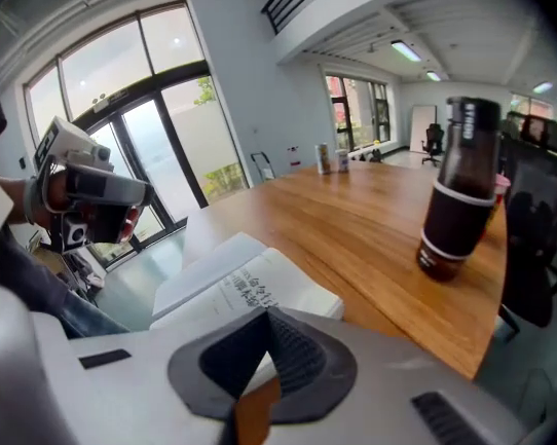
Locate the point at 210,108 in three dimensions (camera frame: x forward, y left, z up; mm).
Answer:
(2329, 1189, 2085)

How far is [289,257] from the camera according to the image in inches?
12.78

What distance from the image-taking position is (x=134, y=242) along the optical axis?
229.6 cm

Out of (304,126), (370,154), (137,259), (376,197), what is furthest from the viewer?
(370,154)

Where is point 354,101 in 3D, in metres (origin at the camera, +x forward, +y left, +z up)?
(3.535, -2.111, 3.363)

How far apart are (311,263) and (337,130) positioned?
4347 millimetres

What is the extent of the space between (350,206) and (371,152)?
14.966 feet

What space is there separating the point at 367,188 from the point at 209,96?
124.39 inches

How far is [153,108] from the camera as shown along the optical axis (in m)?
1.854

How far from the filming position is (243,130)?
8.123 feet

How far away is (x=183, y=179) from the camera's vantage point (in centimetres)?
253.3

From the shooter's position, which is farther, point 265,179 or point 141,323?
point 265,179

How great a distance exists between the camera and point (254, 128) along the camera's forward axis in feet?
8.331

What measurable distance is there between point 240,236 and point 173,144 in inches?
113.07

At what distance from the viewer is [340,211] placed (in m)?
0.435

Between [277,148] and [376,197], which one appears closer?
[376,197]

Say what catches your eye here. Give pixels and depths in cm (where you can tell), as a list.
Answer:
- book (243,283): 22.6 cm
- tall windows (131,141)

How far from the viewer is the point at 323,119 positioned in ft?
9.976
